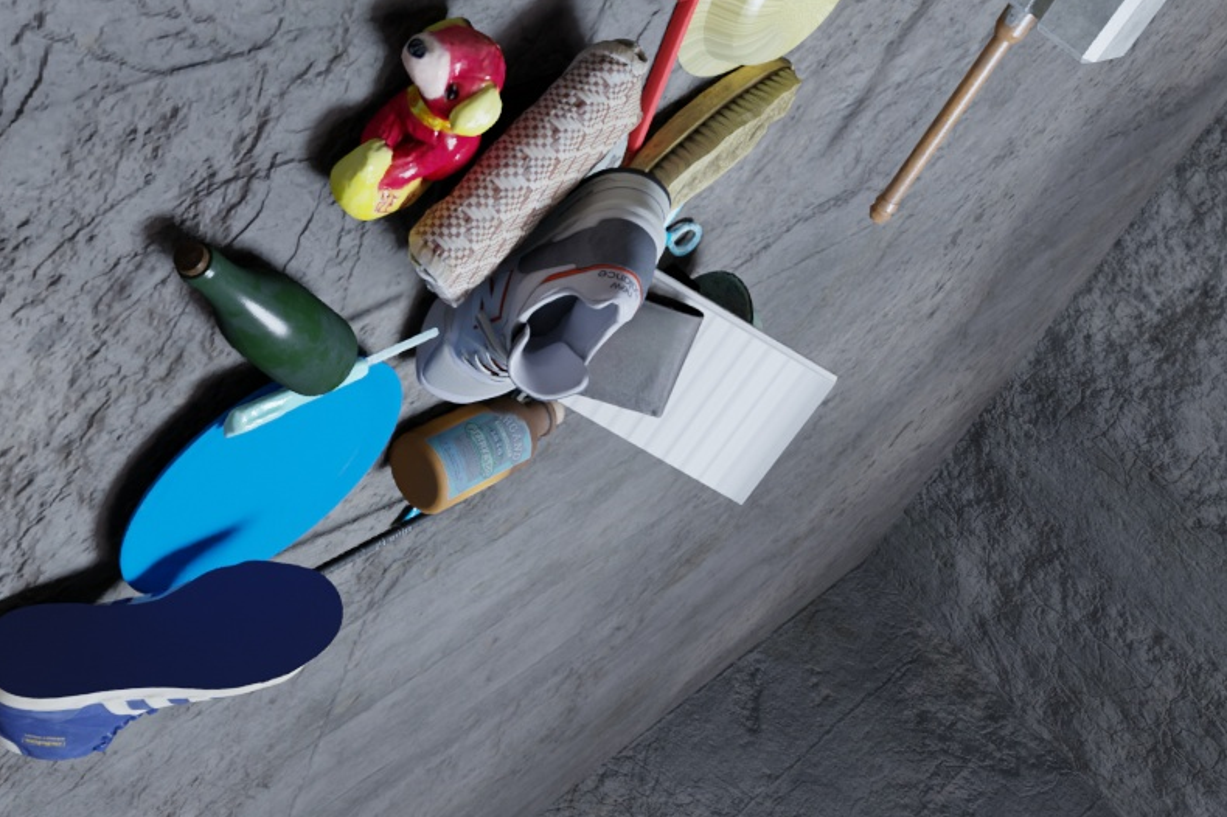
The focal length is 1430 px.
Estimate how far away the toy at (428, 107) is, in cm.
79.1
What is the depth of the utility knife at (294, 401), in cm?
91.1
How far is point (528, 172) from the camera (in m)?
0.848
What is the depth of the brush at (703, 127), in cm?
107.1
